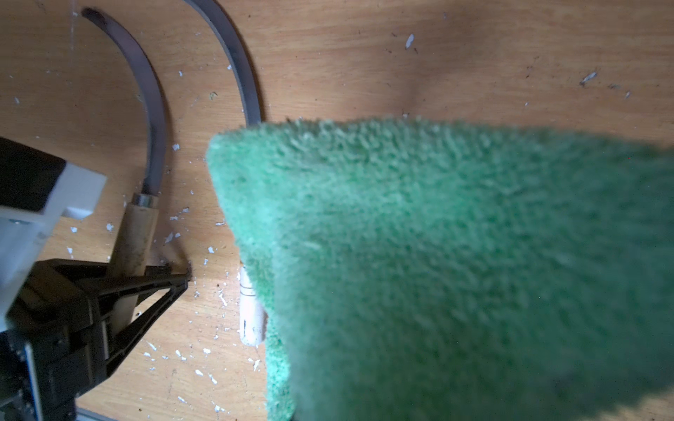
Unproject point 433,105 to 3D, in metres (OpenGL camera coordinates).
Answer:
(0.064, 0.066, -0.162)

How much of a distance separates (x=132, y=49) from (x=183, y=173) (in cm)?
10.4

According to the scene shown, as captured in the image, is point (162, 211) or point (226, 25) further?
point (162, 211)

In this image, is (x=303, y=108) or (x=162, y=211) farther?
(x=162, y=211)

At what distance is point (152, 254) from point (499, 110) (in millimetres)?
324

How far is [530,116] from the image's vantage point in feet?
0.50

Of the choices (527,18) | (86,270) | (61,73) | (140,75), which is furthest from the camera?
(61,73)

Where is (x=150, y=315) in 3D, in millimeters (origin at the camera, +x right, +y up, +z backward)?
(-156, -82, -193)

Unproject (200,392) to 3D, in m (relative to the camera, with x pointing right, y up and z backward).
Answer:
(-0.152, -0.186, -0.256)

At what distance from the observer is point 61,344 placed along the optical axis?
0.13 m

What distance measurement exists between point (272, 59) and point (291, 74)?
1.9 centimetres

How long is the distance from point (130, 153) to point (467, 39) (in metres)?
0.30

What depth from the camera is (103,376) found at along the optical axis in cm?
15.5

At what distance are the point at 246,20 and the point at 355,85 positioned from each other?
97 mm

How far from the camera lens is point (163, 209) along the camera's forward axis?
0.744ft

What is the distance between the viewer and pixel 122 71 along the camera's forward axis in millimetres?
212

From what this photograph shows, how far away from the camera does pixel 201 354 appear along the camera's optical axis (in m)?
0.25

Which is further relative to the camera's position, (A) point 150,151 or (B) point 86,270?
(A) point 150,151

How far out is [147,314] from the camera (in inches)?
7.61

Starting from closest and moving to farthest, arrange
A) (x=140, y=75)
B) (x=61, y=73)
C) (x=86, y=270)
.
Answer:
(x=86, y=270)
(x=140, y=75)
(x=61, y=73)

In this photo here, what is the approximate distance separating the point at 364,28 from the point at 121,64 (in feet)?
0.71

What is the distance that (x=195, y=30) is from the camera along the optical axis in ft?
0.62

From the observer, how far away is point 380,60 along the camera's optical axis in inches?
6.48
